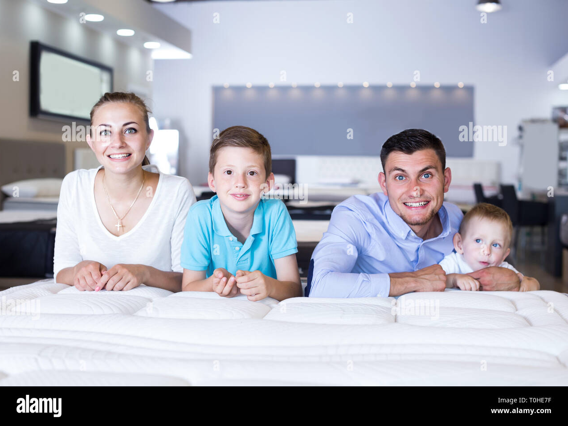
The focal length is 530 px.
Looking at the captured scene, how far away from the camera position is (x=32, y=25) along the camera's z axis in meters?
5.26

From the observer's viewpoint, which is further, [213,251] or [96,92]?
[96,92]

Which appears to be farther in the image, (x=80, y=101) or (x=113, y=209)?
(x=80, y=101)

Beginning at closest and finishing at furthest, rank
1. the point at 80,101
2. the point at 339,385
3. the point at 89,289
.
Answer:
the point at 339,385 → the point at 89,289 → the point at 80,101

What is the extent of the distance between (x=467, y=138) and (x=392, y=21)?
2030 millimetres

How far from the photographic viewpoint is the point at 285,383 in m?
0.75

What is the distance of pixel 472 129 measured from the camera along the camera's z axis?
7.65 m

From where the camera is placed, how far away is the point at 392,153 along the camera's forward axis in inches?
62.2

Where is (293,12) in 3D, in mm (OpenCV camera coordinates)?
(146, -2977, 7816)

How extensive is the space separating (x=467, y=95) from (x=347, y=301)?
7.21 meters

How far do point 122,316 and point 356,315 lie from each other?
17.8 inches

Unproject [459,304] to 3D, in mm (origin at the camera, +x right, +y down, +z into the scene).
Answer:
(384, 201, 1153)

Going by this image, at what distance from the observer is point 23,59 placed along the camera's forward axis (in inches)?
203

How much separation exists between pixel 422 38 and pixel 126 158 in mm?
6936

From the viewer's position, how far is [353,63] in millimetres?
7774

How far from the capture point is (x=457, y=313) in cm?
103

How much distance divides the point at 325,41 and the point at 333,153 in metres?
1.66

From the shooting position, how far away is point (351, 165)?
791cm

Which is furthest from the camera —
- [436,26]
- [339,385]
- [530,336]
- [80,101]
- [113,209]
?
[436,26]

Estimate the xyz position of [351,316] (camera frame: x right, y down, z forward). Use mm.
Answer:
(131, 201, 1023)

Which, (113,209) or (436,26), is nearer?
(113,209)

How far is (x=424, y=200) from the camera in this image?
59.9 inches

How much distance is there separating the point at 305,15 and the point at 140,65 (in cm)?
252
